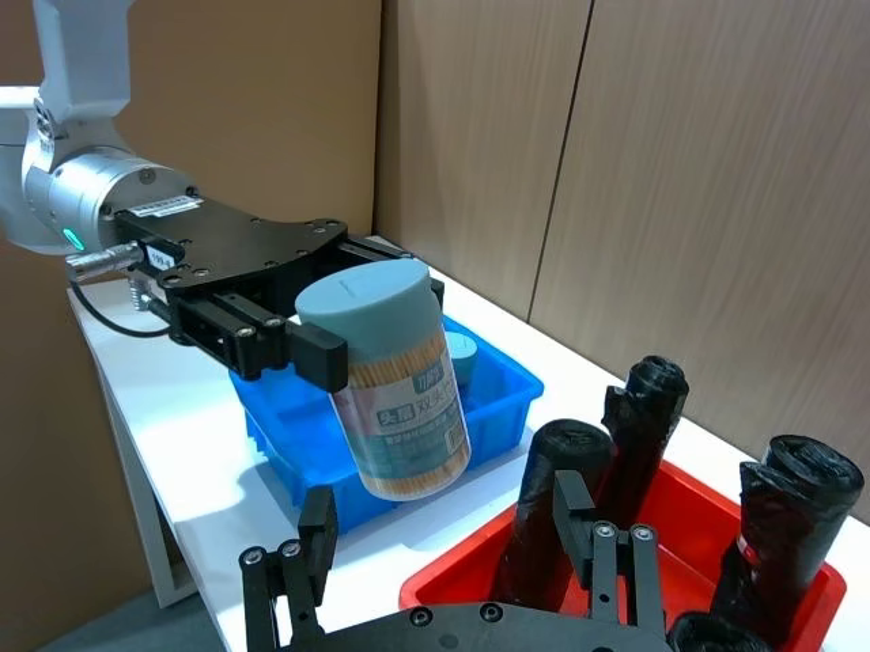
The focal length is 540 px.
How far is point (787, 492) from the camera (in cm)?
29.3
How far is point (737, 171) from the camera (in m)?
0.495
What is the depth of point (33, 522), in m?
0.801
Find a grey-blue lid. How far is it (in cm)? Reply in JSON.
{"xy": [370, 310], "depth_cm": 16.7}
